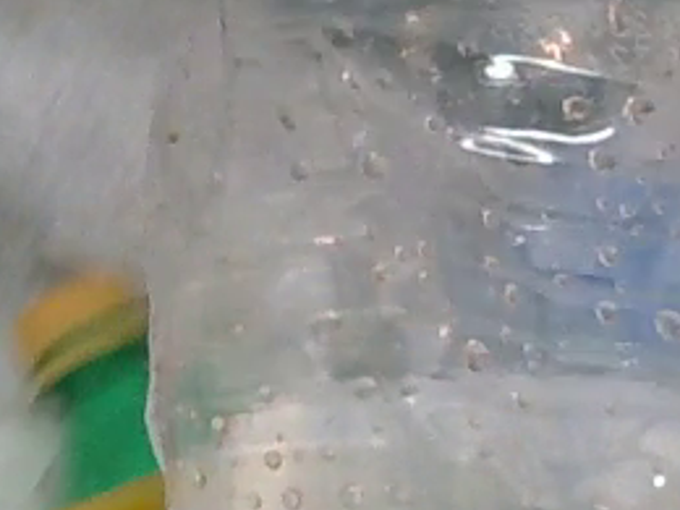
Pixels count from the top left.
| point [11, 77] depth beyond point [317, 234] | 24 cm |
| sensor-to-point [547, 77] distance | 7 cm |
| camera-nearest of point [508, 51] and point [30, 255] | Point [508, 51] |
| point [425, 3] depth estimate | 7 cm |
